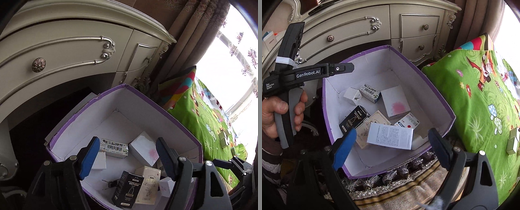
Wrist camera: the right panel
How broad is the pink stain located at (399,109), in cm? Leave out the unit.
Answer:
3.5
Does the barcoded carton located at (370,93) measure less than 5.9 centimetres from side to side? True or false?
Answer:
True
